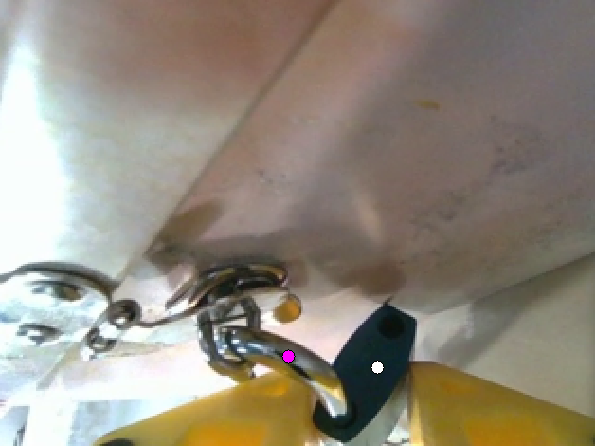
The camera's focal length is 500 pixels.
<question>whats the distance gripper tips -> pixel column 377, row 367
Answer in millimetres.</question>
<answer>The gap is 9 mm.</answer>
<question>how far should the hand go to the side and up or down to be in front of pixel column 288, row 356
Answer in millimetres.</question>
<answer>Move the gripper 11 mm left and 21 mm up.</answer>
